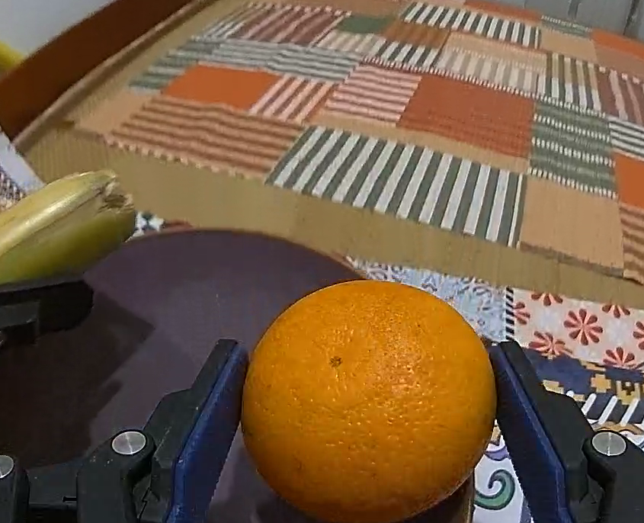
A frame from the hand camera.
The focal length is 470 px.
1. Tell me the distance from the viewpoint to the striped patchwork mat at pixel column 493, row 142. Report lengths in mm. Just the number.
577
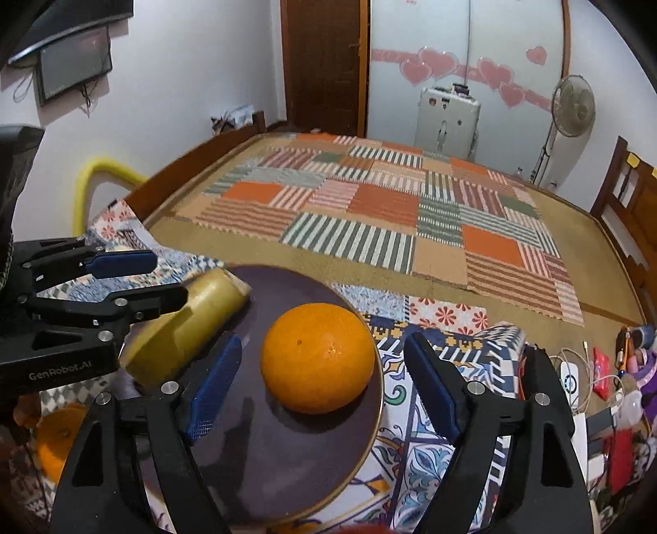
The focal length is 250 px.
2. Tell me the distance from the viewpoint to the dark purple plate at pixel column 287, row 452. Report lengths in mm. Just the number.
121
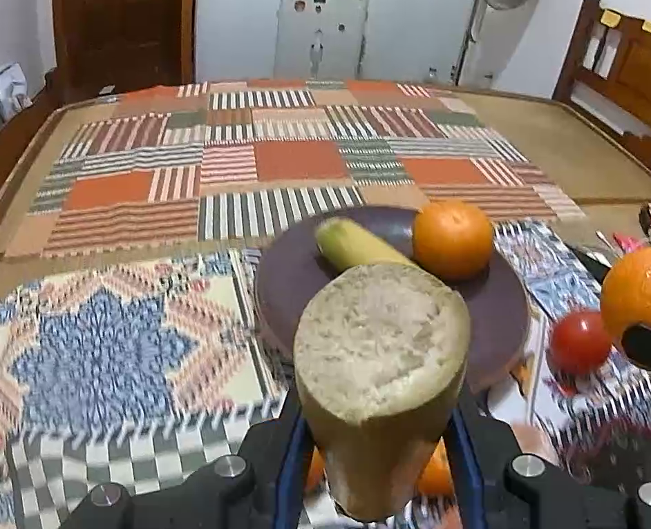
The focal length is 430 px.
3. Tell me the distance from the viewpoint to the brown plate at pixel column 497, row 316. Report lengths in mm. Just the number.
286
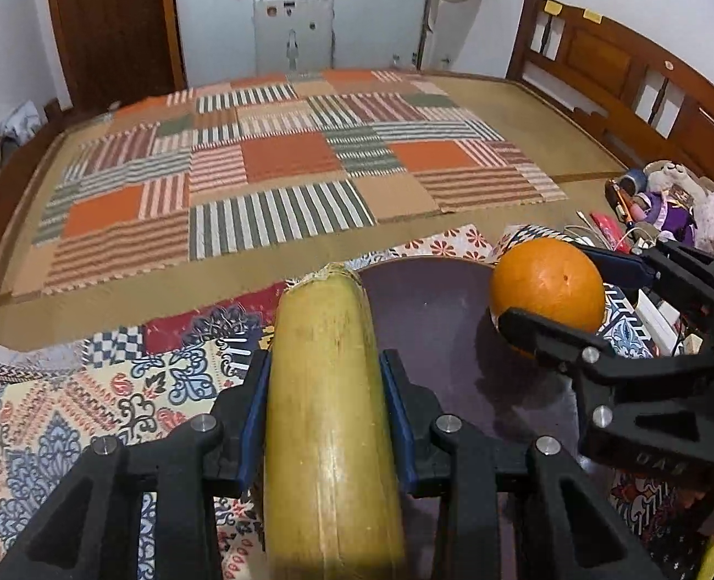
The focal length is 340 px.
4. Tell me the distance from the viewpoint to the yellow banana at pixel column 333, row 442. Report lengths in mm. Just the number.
76
